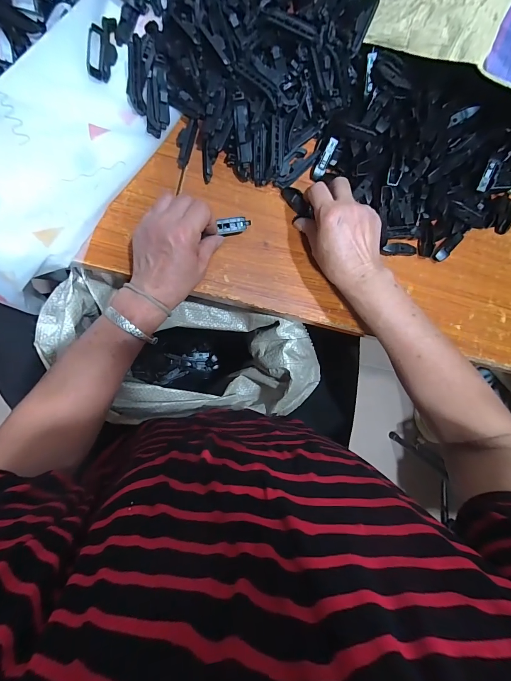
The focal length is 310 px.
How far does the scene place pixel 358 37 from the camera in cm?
37.5

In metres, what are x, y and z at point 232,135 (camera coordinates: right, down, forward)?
(-0.028, -0.251, 0.383)

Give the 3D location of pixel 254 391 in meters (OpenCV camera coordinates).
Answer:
(-0.002, 0.086, 0.532)

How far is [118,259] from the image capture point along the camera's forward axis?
1.258ft

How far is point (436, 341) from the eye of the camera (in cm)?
33.2

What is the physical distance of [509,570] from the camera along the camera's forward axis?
0.199 metres

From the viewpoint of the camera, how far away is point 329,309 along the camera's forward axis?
1.394 ft

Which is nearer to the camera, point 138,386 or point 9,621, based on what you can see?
point 9,621

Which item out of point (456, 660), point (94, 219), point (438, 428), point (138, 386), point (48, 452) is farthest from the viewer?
point (138, 386)

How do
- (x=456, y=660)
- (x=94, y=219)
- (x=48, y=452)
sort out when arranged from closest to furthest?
(x=456, y=660) < (x=48, y=452) < (x=94, y=219)

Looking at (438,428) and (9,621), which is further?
(438,428)

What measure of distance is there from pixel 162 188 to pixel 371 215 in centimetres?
25.6

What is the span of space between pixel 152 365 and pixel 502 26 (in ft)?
2.418

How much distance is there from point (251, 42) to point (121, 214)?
0.253 meters

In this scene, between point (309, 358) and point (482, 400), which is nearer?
point (482, 400)

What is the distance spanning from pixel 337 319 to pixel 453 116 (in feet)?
1.024

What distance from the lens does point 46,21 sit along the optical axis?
35.8 cm

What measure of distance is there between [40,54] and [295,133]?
0.302 m

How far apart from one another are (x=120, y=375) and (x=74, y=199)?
21.0 cm

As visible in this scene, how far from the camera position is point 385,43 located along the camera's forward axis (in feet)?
1.227

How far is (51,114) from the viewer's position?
34.9 cm

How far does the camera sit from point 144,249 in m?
0.331

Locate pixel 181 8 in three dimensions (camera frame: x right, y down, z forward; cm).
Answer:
(-8.9, -39.6, 37.4)
